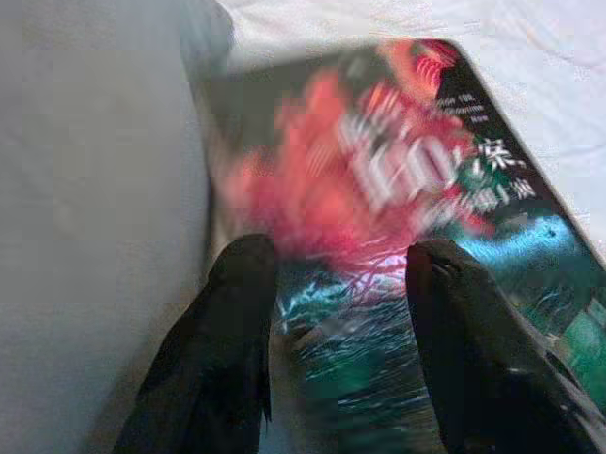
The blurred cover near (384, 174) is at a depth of 16.8 centimetres.
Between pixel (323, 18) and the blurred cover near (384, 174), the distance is 12.7 centimetres.
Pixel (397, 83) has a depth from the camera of 19.5 centimetres.
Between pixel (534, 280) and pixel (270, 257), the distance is 11.9 centimetres.
